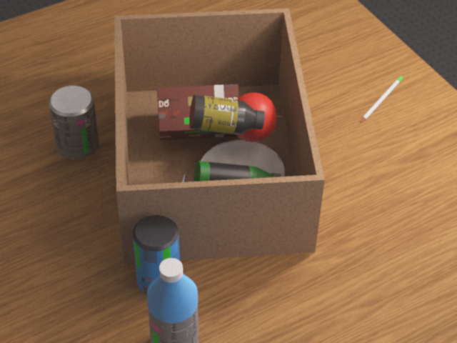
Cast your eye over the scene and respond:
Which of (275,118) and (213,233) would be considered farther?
(275,118)

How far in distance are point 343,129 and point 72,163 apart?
0.477 m

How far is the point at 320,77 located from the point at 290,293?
1.632 ft

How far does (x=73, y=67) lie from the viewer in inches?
70.89

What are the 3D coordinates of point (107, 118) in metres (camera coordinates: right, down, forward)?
(-0.216, -0.095, 1.710)

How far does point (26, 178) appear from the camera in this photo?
5.280 ft

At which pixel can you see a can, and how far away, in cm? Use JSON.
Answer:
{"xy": [74, 122], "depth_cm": 157.0}

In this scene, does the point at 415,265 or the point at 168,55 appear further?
the point at 168,55

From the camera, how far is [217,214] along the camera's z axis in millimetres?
1423

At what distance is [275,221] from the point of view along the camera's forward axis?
1.447 metres

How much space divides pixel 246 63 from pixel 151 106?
0.618 ft

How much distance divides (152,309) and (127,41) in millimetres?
568

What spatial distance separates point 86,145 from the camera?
161.9 cm

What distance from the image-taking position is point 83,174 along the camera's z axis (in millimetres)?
1618

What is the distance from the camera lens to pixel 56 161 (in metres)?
1.637

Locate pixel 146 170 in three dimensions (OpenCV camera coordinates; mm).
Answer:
(-138, -2, 1622)

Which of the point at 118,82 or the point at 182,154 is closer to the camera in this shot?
the point at 118,82

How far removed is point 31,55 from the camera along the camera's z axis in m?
1.822
